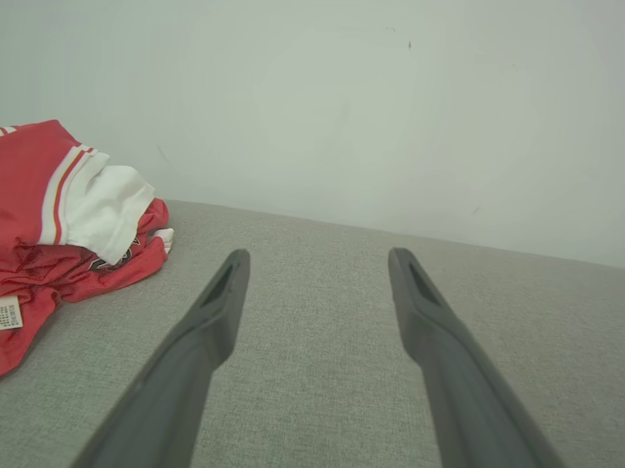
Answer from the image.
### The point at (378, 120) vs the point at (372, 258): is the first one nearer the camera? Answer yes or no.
No.

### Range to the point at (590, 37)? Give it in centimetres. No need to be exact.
The point at (590, 37) is at a depth of 51cm.

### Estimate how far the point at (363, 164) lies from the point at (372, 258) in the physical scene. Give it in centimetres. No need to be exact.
The point at (363, 164) lies at a distance from the point at (372, 258) of about 27cm.

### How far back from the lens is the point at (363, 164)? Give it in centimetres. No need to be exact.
The estimated depth of the point at (363, 164) from the camera is 61cm.

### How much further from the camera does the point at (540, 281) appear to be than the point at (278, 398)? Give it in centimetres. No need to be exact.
The difference in camera distance, the point at (540, 281) minus the point at (278, 398), is 17cm.

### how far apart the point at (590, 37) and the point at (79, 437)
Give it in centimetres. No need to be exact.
Measured point to point, the point at (590, 37) and the point at (79, 437) are 77cm apart.

